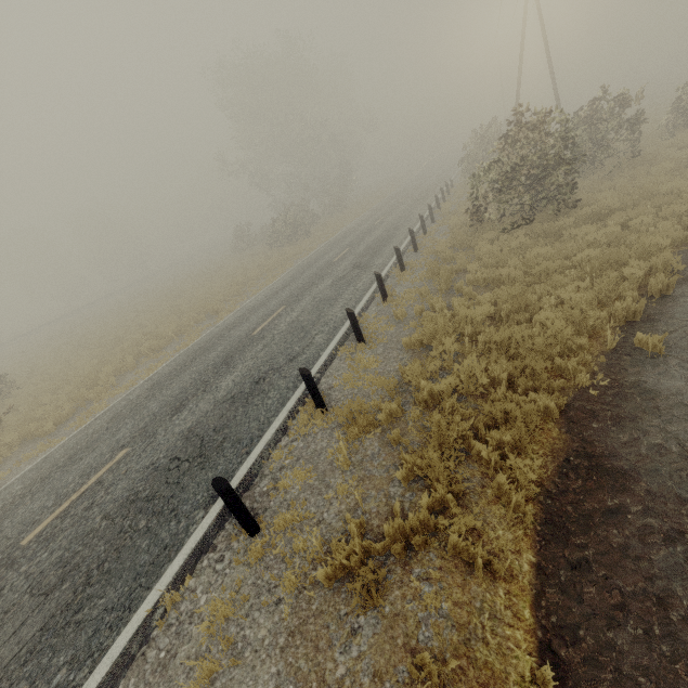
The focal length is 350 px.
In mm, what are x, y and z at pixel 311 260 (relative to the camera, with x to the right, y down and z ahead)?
(-1898, -4863, 20196)

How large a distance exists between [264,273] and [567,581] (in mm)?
22374

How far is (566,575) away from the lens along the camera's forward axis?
348 cm

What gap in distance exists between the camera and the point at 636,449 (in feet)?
14.3

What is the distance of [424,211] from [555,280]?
15.4 meters

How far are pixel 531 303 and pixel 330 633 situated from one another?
6738 mm

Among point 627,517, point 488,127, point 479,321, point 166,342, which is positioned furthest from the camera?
point 488,127

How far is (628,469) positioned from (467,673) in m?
2.96

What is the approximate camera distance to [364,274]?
13846 mm

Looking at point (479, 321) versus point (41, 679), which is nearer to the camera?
point (41, 679)

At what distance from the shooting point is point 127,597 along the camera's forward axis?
14.9 feet

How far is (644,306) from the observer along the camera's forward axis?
6.21 m

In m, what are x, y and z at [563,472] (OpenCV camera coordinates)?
(2.79, 1.63, 4.39)

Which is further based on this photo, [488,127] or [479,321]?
[488,127]

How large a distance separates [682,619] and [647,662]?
0.51 metres

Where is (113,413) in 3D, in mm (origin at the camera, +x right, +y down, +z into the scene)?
(-6778, 2033, 10186)

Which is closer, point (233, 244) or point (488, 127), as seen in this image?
point (488, 127)

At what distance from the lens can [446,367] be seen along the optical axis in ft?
21.5

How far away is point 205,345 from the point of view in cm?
1289

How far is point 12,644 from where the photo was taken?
4438mm

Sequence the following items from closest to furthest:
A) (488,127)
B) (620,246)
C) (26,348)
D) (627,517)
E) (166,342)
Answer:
(627,517) → (620,246) → (166,342) → (488,127) → (26,348)

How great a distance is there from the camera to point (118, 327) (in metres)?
22.7
